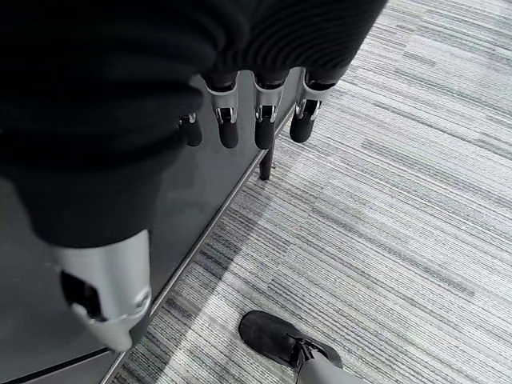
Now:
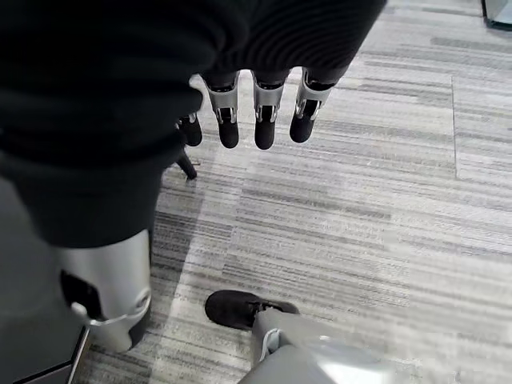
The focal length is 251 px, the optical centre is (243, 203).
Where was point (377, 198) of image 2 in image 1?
[464, 267]
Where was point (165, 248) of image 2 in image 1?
[217, 240]
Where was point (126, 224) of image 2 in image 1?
on the gripper
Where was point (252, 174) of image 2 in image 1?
[327, 195]
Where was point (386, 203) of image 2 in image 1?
[473, 277]
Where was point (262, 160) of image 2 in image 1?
[341, 184]
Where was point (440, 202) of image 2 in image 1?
out of view
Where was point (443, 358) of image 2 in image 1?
out of view
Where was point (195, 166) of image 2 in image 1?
[270, 168]
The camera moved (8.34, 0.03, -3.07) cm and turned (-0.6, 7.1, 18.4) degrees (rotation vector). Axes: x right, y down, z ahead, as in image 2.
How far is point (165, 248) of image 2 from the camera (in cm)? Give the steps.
Match in image 1: (217, 240)
Lens distortion: small
With the camera's turn undone = (217, 240) rotated by (0.6, -7.1, -18.4) degrees = (199, 249)
Disparity in x = 199 − 165 = 34 px
Pixels from centre = 199 − 243 = -44 px
Depth = (focal length × move right − pixels from centre × move ahead) ÷ disparity = (251 × 8.34 − (-44) × (-3.07)) ÷ 34 = (2093.34 − 135.08) ÷ 34 = 1958.26 ÷ 34 = 57.6 cm
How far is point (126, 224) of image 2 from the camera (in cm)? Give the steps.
Match in image 1: it moves with the camera, so can't triangulate
Estimated depth ≈ 6.6 cm
